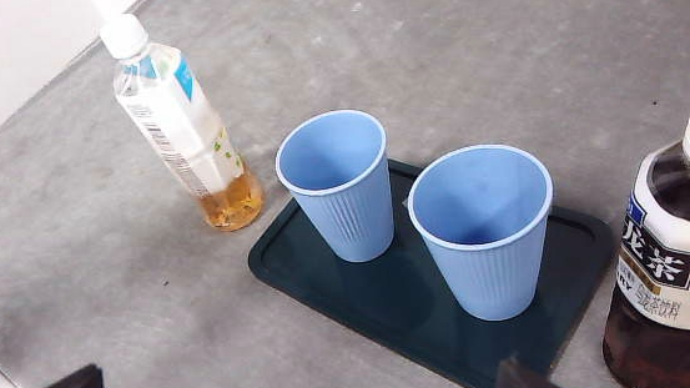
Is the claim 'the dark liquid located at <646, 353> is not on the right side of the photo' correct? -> no
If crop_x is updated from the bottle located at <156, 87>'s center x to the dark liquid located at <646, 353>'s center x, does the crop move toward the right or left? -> right
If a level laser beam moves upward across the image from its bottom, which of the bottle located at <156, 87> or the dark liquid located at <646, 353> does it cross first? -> the dark liquid
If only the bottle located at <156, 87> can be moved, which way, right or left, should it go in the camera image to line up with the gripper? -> right
